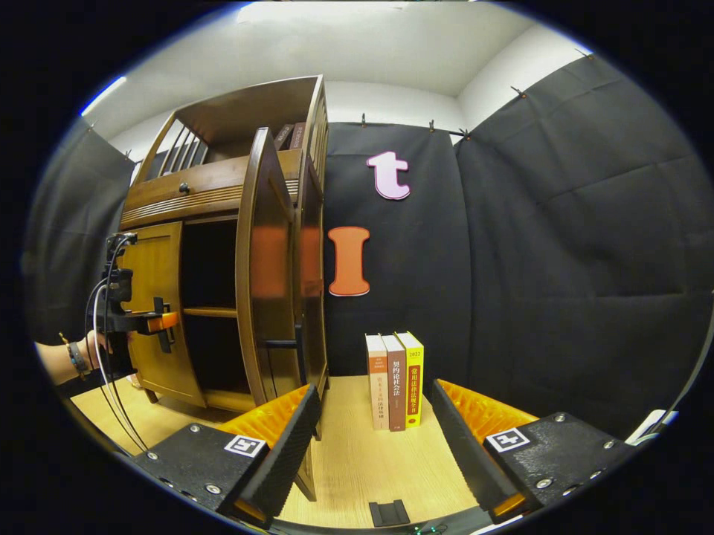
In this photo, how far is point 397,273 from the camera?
102.2 centimetres

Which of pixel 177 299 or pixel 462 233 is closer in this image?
pixel 177 299

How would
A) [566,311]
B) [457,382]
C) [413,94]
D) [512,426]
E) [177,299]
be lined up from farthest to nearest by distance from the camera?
[413,94]
[457,382]
[566,311]
[177,299]
[512,426]

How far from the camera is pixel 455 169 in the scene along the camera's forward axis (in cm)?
105.5

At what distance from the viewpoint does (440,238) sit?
1027 mm

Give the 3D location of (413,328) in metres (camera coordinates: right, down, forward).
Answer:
(0.251, 0.305, 1.000)

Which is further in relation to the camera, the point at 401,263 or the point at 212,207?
the point at 401,263

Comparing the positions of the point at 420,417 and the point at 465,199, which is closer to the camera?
the point at 420,417

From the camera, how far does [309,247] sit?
1.901 feet

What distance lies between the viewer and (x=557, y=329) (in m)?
0.568

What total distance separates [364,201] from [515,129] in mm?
821

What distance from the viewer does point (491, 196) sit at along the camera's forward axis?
90.6cm

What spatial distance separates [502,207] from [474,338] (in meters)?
0.686

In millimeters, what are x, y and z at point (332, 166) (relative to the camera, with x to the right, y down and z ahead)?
(-122, -556, 1049)

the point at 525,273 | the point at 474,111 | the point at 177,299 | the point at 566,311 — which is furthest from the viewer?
the point at 474,111

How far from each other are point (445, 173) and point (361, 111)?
1.070m

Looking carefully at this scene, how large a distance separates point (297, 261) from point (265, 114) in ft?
2.475

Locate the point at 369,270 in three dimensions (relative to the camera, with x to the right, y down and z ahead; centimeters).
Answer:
(5.3, 1.3, 102.5)

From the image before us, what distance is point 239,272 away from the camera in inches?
6.23

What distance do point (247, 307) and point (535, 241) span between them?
3.026ft

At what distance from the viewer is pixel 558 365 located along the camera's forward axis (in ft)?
1.714

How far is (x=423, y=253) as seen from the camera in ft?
3.361

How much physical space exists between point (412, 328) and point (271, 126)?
1.180m
